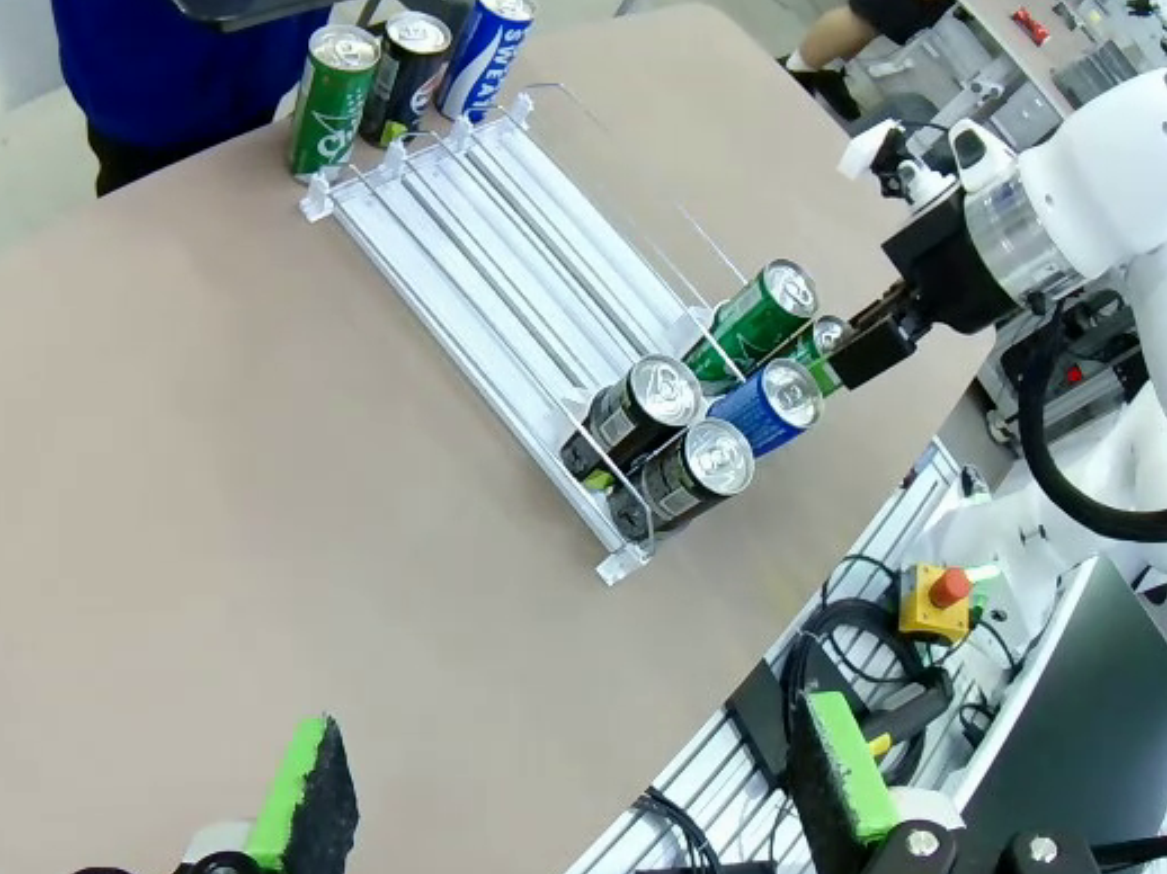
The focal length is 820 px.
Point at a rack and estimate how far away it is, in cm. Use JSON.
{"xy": [537, 287], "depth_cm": 64.8}
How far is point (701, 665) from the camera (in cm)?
59.5
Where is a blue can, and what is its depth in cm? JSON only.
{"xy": [776, 404], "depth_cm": 51.6}
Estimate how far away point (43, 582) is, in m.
0.45
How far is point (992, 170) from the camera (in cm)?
39.9
